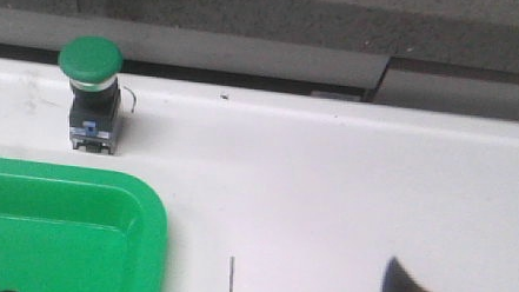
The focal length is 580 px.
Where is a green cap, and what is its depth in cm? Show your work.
Position in the image: (88, 59)
Endpoints: (59, 60), (122, 60)
Size in the image = 122 − 59 = 63 px
Physical size ≈ 3.8 cm
Depth = focal length × physical size ÷ size in the image = 580 × 3.8 ÷ 63 = 35.0 cm
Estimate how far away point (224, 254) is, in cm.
36.0
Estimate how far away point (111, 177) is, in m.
0.349
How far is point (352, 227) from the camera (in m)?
0.380
